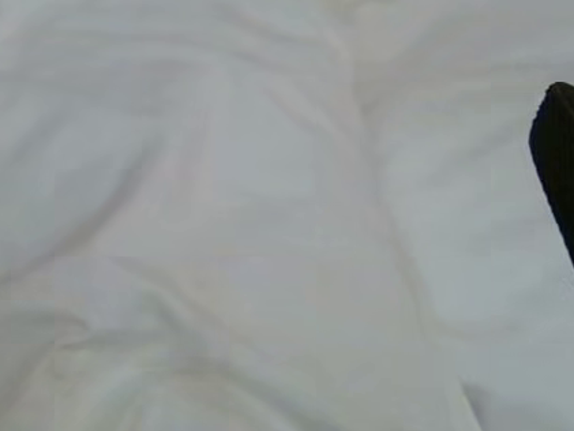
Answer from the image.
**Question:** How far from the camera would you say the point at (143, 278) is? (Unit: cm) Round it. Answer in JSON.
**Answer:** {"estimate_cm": 37}

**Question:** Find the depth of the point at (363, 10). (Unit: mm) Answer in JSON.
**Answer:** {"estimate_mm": 584}

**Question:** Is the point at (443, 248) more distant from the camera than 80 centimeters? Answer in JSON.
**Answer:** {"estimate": false}

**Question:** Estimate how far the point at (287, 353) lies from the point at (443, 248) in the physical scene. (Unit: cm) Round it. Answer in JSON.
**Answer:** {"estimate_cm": 15}

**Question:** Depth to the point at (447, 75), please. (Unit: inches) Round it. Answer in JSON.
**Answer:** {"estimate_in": 22}

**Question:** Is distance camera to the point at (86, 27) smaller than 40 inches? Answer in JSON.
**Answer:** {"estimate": true}

